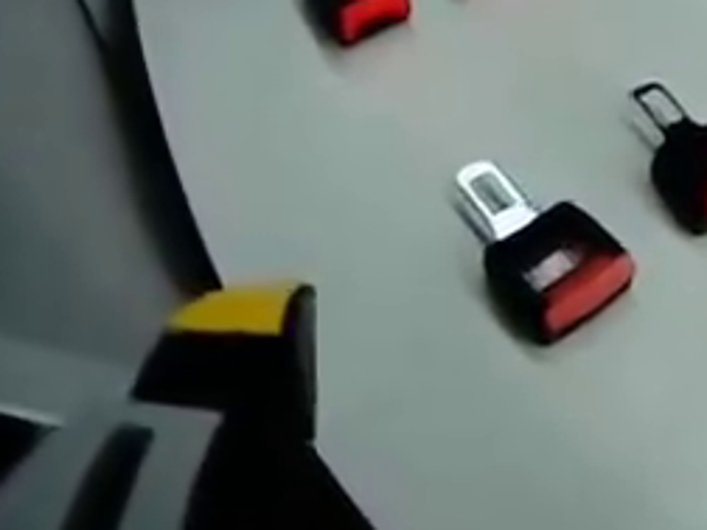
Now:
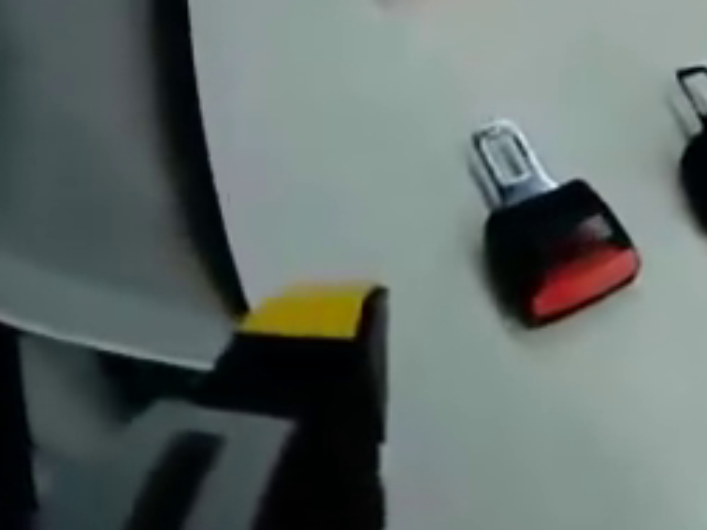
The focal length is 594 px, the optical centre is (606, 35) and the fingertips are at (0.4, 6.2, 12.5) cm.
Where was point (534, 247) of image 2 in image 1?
[533, 270]
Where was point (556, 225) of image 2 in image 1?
[550, 246]
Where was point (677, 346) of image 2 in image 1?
[682, 339]
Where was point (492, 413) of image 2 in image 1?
[523, 430]
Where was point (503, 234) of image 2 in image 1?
[501, 262]
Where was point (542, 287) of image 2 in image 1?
[548, 305]
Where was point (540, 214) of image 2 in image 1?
[533, 239]
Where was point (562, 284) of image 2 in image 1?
[566, 299]
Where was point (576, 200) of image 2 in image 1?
[565, 220]
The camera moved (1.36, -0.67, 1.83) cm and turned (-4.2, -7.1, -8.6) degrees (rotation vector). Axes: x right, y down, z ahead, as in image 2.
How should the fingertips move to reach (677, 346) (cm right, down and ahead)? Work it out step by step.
Match in image 1: (682, 339)
Lens distortion: noticeable, but triangulation still works here
Corrected for the turn = (682, 339) rotated by (4.2, 7.1, 8.6) degrees = (711, 304)
Parallax in y = 304 - 346 = -42 px
Pixels from centre = 304 - 35 = 269 px
Depth = (focal length * move down - pixels from centre * move ahead) / parallax = (594 * (-0.67) - 269 * 1.83) / (-42) = (-397.98 - 492.27) / (-42) = -890.25 / (-42) = 21.2 cm
Right of the camera: about 2.8 cm
Down from the camera: about 12.4 cm
Offset = (right, down, depth) - fingertips = (2.8, 12.4, 21.2) - (0.4, 6.2, 12.5) = (2.4, 6.2, 8.7) cm
Would closing now pinch that exact spot? no
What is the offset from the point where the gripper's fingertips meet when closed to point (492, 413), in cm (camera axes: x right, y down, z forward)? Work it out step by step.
Match in image 1: (523, 430)
Lens distortion: too large to triangulate
Depth by eye: about 18.1 cm
Right of the camera: about -4.2 cm
Down from the camera: about 13.8 cm
Offset = (right, down, depth) - fingertips = (-4.2, 13.8, 18.1) - (0.4, 6.2, 12.5) = (-4.6, 7.6, 5.6) cm
Would closing now pinch that exact spot? no
